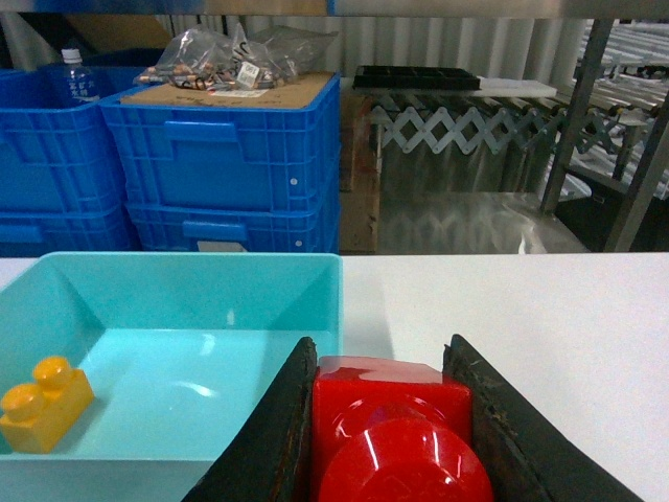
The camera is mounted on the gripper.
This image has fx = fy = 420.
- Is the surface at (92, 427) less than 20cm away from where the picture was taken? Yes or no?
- No
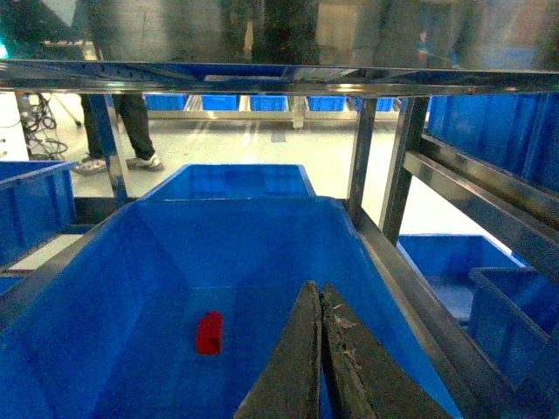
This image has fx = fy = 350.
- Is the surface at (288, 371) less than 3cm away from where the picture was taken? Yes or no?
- No
